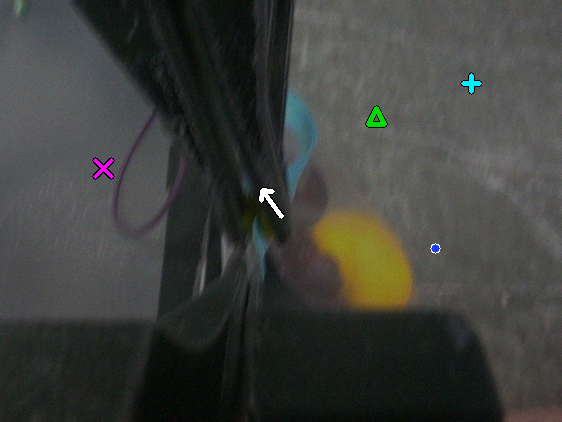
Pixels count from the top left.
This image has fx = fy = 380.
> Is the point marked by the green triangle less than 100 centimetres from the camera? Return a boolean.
True
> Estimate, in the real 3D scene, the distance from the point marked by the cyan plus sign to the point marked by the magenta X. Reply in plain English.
Taking depth into account, the point marked by the cyan plus sign and the point marked by the magenta X are 48.5 centimetres apart.
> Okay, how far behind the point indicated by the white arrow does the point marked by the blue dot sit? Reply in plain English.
The depth gap between the point indicated by the white arrow and the farther point marked by the blue dot is 30.9 centimetres.
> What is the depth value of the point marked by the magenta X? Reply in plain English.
From the lens, the point marked by the magenta X is about 52.1 centimetres away.
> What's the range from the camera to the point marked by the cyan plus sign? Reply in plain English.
The distance from the camera to the point marked by the cyan plus sign is 45.2 centimetres.
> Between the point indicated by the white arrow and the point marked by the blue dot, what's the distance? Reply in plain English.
Measured point to point, the point indicated by the white arrow and the point marked by the blue dot are 35.5 centimetres apart.
